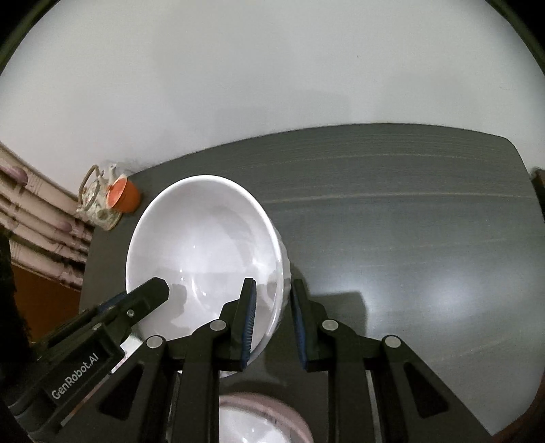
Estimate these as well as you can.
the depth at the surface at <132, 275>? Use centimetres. 12 centimetres or so.
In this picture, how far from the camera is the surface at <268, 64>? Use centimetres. About 24 centimetres.
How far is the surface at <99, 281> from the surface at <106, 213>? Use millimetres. It's about 179 millimetres.
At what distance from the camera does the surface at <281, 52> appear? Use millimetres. That's 217 millimetres.
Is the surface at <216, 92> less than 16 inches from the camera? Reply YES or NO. YES
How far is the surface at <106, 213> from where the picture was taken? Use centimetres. I'd say 41 centimetres.
